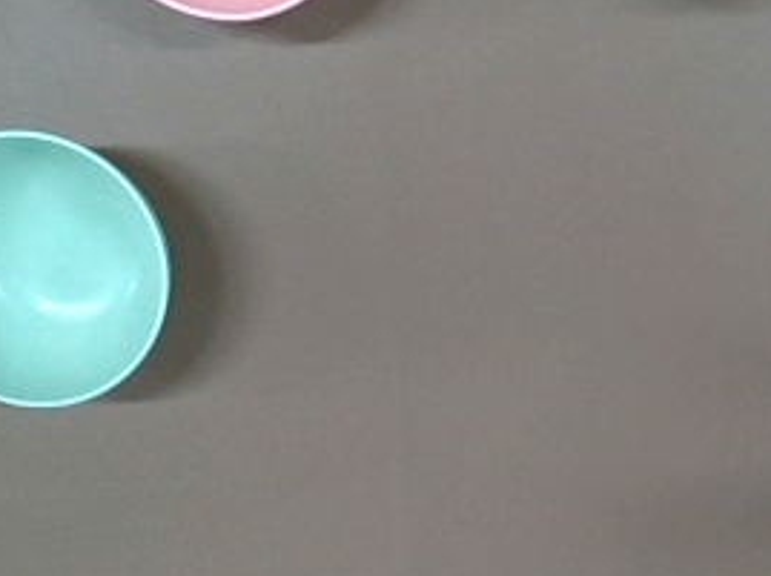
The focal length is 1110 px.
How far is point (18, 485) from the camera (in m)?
0.613
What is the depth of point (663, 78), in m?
0.561
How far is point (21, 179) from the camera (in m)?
0.553
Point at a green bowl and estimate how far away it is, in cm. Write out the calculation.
Pixel: (24, 245)
Edge pixels: (28, 133), (28, 405)
Size in the image = 405 - 133 = 272 px
Physical size: about 13.3 cm
Depth = focal length * physical size / size in the image = 1110 * 13.3 / 272 = 54.3 cm
